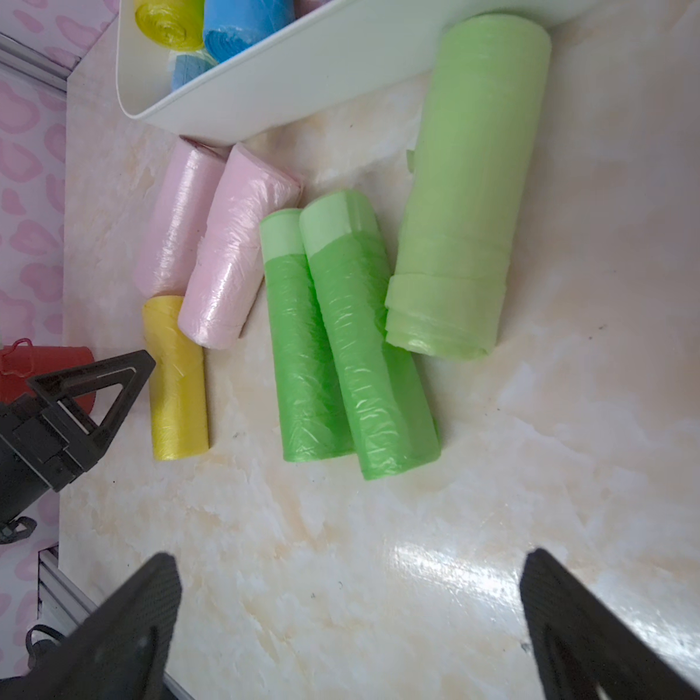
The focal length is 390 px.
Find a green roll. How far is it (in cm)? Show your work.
Location: (482, 108)
Opposite edges: (414, 174), (522, 195)
Size in the image = √((522 - 414)² + (195 - 174)²) = 110 px
Physical size ≈ 4.9 cm
Distance from the camera = focal length × physical size / size in the image = 390 × 4.9 / 110 = 17.4 cm
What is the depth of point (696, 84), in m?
0.156
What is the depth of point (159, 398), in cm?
33.0
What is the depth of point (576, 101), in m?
0.182
